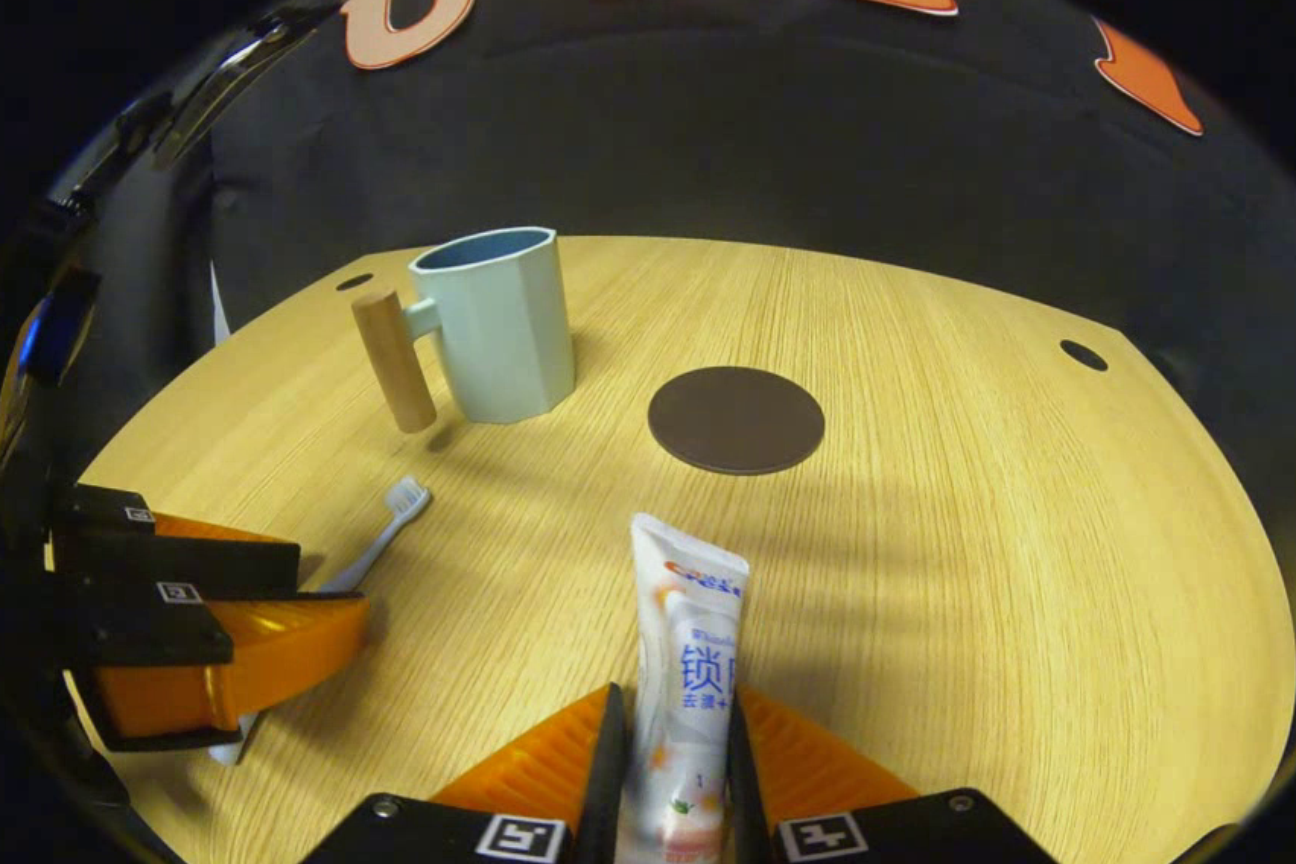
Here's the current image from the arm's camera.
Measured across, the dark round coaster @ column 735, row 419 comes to 8.9cm.
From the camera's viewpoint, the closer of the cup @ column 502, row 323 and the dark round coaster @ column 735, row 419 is the cup.
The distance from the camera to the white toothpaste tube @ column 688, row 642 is 12.6cm.
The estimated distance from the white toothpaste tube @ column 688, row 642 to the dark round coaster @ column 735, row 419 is 14.3cm.
